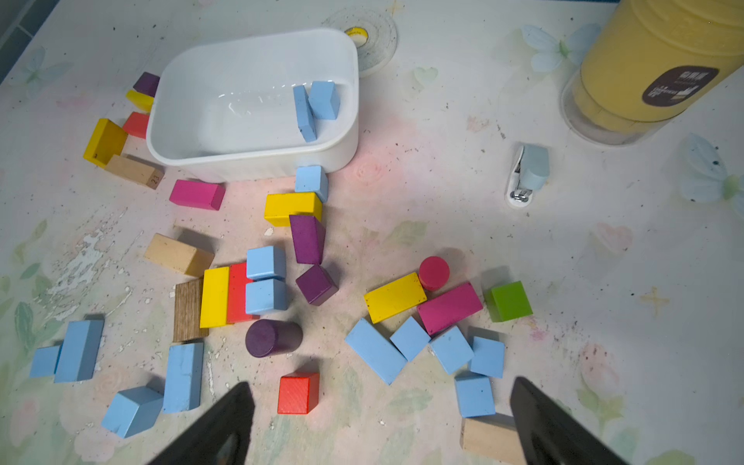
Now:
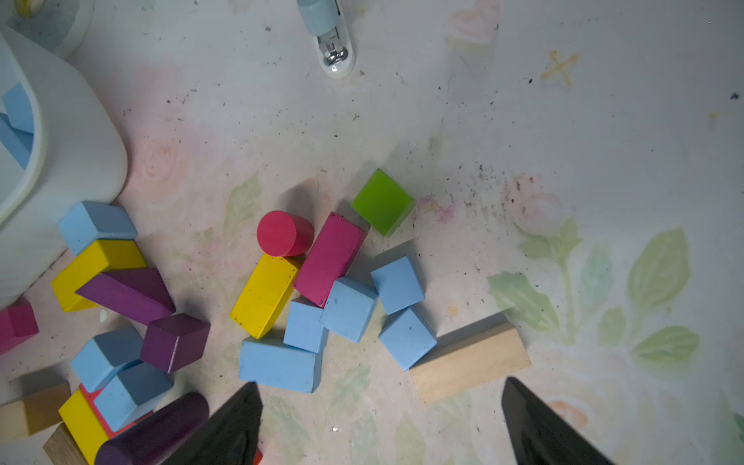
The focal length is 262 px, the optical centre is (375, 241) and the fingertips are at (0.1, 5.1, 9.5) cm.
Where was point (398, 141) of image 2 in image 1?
[529, 269]
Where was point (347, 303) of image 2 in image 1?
[456, 345]
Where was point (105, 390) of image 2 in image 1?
[258, 283]
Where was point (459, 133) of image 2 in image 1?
[572, 292]
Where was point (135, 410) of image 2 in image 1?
[268, 309]
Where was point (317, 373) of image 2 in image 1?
[397, 375]
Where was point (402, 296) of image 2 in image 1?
[487, 366]
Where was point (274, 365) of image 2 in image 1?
[375, 348]
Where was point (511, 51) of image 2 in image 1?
[628, 269]
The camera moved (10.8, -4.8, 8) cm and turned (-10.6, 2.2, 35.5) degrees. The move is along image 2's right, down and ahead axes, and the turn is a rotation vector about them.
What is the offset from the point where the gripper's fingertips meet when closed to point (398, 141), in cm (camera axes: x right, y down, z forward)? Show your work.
In image 1: (529, 269)
Lens distortion: small
Without the rotation = (529, 269) rotated by (10.6, -2.2, -35.5) degrees = (494, 131)
Parallax in x = 494 - 398 = 96 px
Pixels from centre = 494 - 375 = 119 px
Depth = (focal length * move right - pixels from centre * move ahead) / parallax = (262 * 10.8 - 119 * 8) / 96 = (2829.6 - 952) / 96 = 1877.6 / 96 = 19.6 cm
Right of the camera: about 1.7 cm
Down from the camera: about -7.0 cm
Offset = (right, down, depth) - fingertips = (1.7, -7.0, 19.6) - (0.1, 5.1, 9.5) = (1.6, -12.1, 10.1) cm
Would the fingertips close on that exact spot? no
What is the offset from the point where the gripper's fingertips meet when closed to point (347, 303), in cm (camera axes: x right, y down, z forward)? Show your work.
In image 1: (456, 345)
Lens distortion: small
Without the rotation = (456, 345) rotated by (10.6, -2.2, -35.5) degrees = (472, 235)
Parallax in x = 472 - 347 = 125 px
Pixels from centre = 472 - 375 = 97 px
Depth = (focal length * move right - pixels from centre * move ahead) / parallax = (262 * 10.8 - 97 * 8) / 125 = (2829.6 - 776) / 125 = 2053.6 / 125 = 16.4 cm
Right of the camera: about -1.7 cm
Down from the camera: about 3.6 cm
Offset = (right, down, depth) - fingertips = (-1.7, 3.6, 16.4) - (0.1, 5.1, 9.5) = (-1.8, -1.5, 6.9) cm
Would the fingertips close on that exact spot? no
